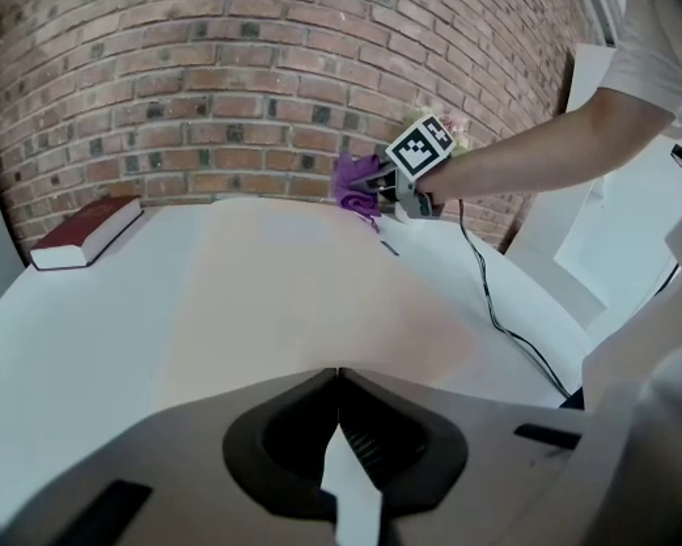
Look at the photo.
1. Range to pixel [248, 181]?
44.9 cm.
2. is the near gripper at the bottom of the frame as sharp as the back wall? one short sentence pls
No, the near gripper looks softer and blurrier than the back wall.
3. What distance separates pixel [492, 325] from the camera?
28.9 cm.
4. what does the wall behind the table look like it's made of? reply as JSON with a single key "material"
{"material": "brick"}
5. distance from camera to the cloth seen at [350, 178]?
38.1 cm.
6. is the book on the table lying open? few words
No, it's closed.
